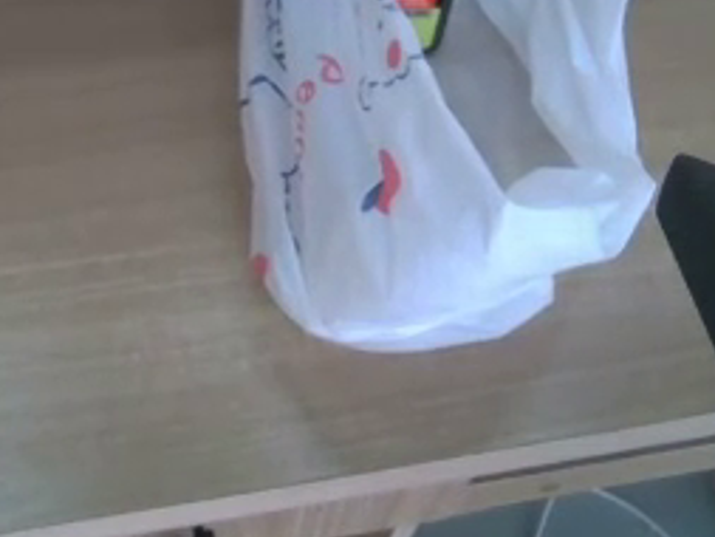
how far is the surface at (527, 402) from the surface at (682, 431) in real life
(Unit: centimeters)
Answer:
7.1
What is the depth value of the surface at (529, 368)? (Unit: centimeters)
Answer:
44.2
Check whether the distance from the camera to the surface at (527, 402) exceeds 30 cm. (yes/no)
Answer:
yes
Compute the depth of the surface at (176, 456) in camera coordinates. (Unit: centimeters)
Answer:
39.5
What's the distance to the surface at (682, 431) from the camera position? (Unit: centimeters)
Answer:
44.3
Please estimate how far the surface at (529, 368) lies from the surface at (176, 456). (Unit: centimeters)
Answer:
16.5
From this vantage point, how far off is the surface at (317, 114)? (Unit: centimeters)
Answer:
39.4
